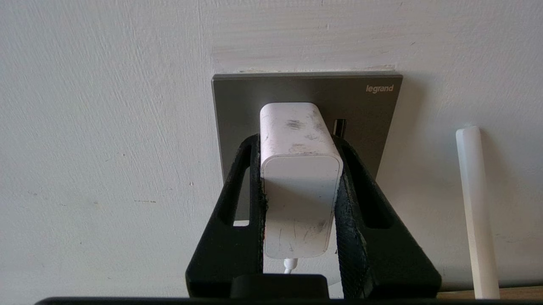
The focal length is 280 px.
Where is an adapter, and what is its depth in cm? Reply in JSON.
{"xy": [299, 177], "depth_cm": 10.0}
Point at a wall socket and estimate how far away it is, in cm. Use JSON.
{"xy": [307, 90], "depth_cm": 12.6}
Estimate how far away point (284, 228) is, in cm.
11.3
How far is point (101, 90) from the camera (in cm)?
12.9
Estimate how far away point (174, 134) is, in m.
0.14
